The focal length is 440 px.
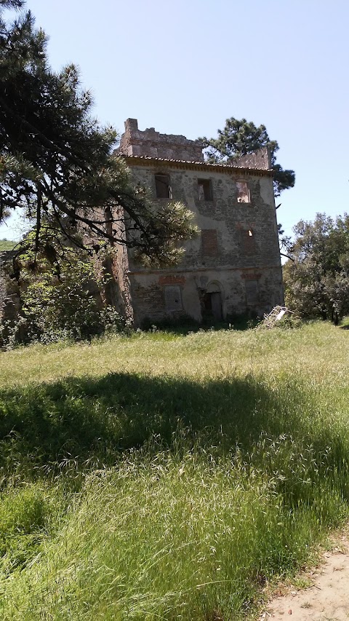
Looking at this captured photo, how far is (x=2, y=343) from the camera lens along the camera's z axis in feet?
60.2

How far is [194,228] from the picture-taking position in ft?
28.1

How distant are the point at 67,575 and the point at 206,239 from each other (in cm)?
1999

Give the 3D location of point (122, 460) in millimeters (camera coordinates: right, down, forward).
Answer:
(-537, 1548, 4504)

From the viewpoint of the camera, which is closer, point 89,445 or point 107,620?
point 107,620

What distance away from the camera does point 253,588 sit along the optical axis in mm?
2922

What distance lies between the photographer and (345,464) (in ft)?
14.3

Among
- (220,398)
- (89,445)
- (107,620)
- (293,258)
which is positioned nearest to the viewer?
(107,620)

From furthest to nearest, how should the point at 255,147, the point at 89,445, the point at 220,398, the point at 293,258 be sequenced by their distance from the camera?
the point at 255,147 → the point at 293,258 → the point at 220,398 → the point at 89,445

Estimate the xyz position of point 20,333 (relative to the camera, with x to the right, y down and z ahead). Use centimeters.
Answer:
(-658, 100, 1866)

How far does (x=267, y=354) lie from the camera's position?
12039 mm

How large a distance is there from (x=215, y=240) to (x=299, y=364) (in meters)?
13.6

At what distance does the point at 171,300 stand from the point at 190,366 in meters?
10.4

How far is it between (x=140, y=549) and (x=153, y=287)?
17.1 m

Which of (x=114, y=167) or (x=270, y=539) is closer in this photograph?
(x=270, y=539)

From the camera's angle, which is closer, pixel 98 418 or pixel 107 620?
pixel 107 620

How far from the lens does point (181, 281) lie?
20.6 metres

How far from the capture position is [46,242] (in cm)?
848

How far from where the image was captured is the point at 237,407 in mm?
5941

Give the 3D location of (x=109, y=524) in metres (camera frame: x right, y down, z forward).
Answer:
(-0.47, 1.55, 3.16)

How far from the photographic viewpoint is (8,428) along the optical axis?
5355mm

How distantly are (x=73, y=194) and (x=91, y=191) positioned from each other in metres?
0.32

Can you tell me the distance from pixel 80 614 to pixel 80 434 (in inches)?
120
